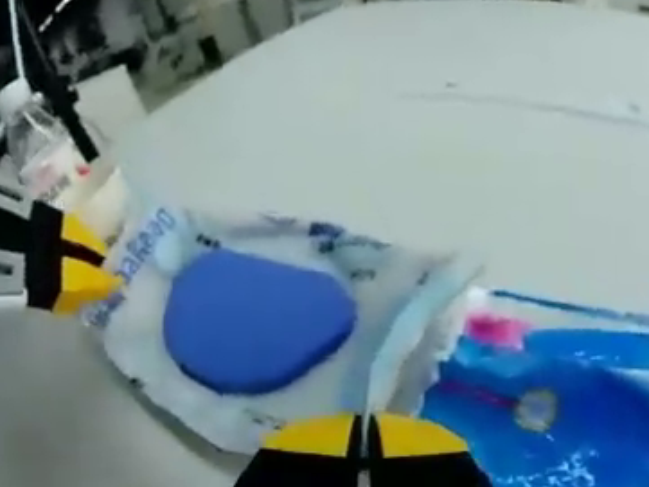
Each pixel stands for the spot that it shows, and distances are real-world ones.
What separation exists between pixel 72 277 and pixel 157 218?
0.256ft

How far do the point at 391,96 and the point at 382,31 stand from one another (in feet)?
1.038

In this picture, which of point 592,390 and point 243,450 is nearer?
point 592,390

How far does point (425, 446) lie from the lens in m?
0.084

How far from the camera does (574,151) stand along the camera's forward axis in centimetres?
24.0

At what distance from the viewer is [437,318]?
0.130m

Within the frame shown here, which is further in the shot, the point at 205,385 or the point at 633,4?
the point at 633,4

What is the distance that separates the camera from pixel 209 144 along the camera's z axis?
419 mm

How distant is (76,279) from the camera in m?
0.167

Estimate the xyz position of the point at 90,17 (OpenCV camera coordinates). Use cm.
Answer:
(-308.0, -283.0, 354.3)

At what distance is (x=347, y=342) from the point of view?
0.532 feet

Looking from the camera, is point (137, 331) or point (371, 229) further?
point (371, 229)

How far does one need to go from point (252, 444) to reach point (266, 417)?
0.014m

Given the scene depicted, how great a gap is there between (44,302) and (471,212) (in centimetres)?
25.0

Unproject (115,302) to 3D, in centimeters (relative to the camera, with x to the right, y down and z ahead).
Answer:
(-13.4, 3.8, 21.5)

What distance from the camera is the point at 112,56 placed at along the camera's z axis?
4015 mm

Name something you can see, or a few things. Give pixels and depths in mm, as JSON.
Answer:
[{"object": "bag", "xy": [392, 295], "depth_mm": 168}, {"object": "blue printed packet", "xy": [583, 430], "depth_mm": 109}]

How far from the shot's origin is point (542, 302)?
6.52 inches
